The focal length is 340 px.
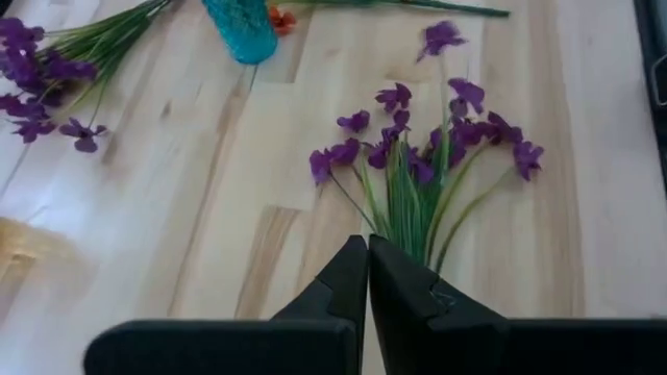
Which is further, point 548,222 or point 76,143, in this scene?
point 76,143

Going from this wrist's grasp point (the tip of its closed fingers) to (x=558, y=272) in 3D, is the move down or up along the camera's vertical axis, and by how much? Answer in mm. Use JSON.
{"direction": "down", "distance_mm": 42}

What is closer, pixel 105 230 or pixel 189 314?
pixel 189 314

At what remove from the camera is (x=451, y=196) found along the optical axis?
0.280m

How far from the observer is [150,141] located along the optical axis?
0.334 m

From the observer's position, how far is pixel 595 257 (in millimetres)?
250

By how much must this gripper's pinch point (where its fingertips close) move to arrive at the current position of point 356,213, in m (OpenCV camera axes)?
(0.007, 0.000, 0.174)

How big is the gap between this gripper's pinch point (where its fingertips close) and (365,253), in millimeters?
20

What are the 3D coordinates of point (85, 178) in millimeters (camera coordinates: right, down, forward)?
(-245, -12, 326)

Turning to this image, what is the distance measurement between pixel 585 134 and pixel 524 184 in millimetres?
72

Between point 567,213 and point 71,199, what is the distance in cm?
44.0

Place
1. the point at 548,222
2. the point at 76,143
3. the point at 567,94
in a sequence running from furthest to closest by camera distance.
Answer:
the point at 76,143 → the point at 567,94 → the point at 548,222

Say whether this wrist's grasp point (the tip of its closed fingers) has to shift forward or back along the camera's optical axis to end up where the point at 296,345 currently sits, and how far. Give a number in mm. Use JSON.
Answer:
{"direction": "back", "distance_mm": 74}

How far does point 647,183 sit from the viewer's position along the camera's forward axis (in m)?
0.265

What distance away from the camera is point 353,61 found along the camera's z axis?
341 millimetres

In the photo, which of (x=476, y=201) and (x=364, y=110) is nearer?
(x=476, y=201)

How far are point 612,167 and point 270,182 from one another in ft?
0.940

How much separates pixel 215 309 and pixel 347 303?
23.9cm

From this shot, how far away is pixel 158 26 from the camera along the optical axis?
1.281 ft

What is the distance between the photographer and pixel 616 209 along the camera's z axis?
26.1cm

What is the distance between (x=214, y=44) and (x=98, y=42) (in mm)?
123

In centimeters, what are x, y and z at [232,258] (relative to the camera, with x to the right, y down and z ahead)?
(-8.6, 5.7, 28.1)

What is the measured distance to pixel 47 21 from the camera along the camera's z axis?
16.36 inches

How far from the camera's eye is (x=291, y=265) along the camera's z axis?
274mm

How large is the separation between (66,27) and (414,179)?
1.498ft

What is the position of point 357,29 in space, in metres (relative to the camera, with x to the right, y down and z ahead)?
(0.023, -0.170, 0.355)

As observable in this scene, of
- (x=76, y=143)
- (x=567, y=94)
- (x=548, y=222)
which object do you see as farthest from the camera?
(x=76, y=143)
